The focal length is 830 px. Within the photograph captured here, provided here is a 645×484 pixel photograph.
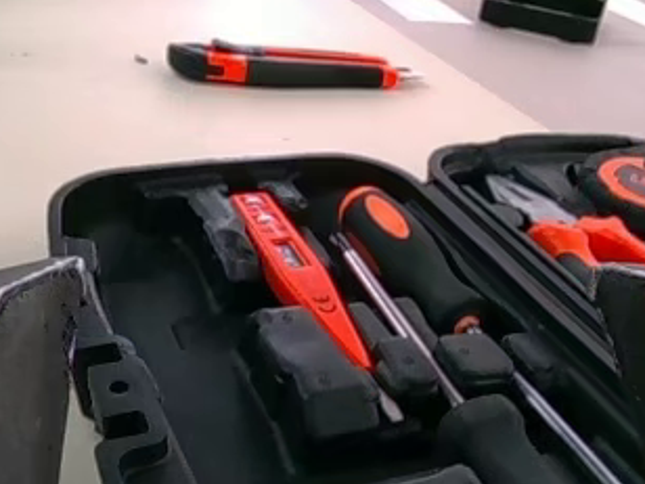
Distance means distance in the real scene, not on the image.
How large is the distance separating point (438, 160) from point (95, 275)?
16.0cm

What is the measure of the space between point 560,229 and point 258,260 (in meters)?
0.110

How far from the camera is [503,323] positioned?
0.861 ft

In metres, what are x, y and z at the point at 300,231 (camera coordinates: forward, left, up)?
(0.305, 0.008, 0.004)

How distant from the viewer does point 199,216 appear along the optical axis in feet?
0.959

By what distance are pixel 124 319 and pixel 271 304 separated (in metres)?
0.049

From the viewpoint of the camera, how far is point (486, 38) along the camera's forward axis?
0.666m

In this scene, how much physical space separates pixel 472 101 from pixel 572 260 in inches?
10.23

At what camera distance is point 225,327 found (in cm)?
26.2

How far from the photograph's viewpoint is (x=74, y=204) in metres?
0.280

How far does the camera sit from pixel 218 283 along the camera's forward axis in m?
0.274

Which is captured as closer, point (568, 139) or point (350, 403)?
point (350, 403)

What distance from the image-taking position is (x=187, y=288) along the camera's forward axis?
0.913ft

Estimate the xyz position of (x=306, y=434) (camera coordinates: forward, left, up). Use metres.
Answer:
(0.209, 0.004, -0.049)

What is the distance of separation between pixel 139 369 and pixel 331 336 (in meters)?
0.061

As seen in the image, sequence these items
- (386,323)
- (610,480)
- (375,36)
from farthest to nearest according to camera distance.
(375,36) > (386,323) > (610,480)

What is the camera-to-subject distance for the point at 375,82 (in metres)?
0.514

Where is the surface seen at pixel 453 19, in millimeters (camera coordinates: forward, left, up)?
(711, -111, 188)

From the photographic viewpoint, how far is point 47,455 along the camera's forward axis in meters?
0.085

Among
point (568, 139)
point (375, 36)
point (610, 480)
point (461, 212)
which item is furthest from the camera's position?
point (375, 36)

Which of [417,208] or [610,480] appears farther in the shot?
[417,208]

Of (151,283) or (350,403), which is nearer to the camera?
(350,403)

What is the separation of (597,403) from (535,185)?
0.146m
